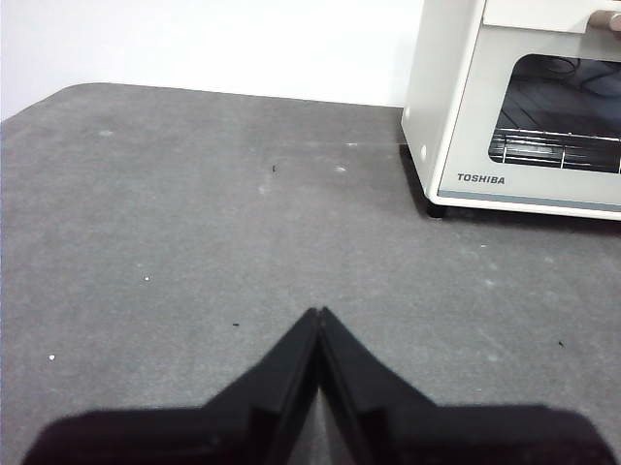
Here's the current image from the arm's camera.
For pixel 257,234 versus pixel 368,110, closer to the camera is pixel 257,234.
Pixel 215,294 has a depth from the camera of 30.6 cm.
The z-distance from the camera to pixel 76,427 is 5.5 cm.
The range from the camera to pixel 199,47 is 65.4 cm.
